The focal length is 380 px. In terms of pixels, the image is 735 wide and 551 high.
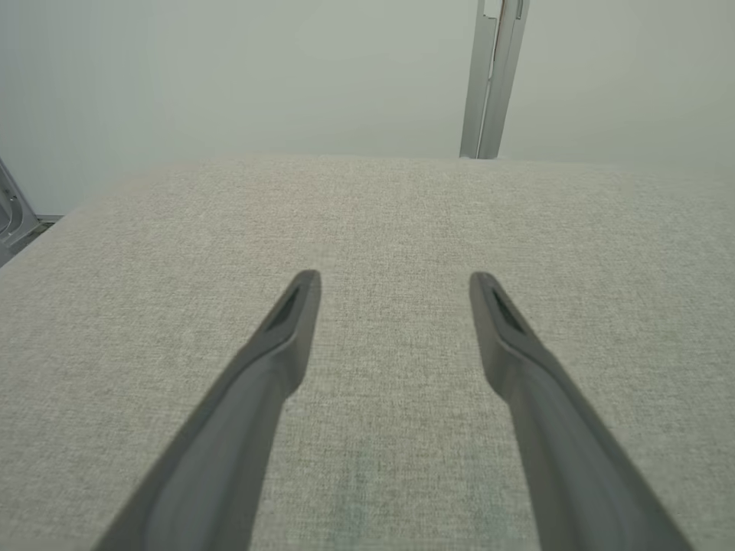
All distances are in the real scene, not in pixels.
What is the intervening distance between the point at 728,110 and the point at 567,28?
335 millimetres

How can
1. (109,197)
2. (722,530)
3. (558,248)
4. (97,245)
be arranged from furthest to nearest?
1. (109,197)
2. (97,245)
3. (558,248)
4. (722,530)

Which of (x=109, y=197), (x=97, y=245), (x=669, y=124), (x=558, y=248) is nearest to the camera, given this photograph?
(x=558, y=248)

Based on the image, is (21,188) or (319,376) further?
(21,188)

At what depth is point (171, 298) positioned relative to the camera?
0.23 metres

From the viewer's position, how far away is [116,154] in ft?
2.51

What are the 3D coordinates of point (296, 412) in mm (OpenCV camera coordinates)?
(-32, 62, 171)

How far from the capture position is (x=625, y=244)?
9.83 inches

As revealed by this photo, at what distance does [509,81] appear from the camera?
60.4cm

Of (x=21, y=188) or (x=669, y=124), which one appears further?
(x=21, y=188)

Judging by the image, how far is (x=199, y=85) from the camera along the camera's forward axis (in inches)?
25.89

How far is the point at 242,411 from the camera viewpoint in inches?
2.64

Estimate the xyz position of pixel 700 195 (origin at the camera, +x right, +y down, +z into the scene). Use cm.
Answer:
(29.6, -7.1, 31.0)

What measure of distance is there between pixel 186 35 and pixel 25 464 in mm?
670

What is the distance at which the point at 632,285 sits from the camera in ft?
0.72

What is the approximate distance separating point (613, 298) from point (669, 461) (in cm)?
9.3

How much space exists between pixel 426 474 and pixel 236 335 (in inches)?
4.67

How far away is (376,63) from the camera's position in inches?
23.89

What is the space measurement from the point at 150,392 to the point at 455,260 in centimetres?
18.4

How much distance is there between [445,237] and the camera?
26.3cm

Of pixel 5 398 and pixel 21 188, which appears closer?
pixel 5 398

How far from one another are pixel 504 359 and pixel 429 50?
0.64 metres

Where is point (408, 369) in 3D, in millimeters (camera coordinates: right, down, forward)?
(20, 46, 184)
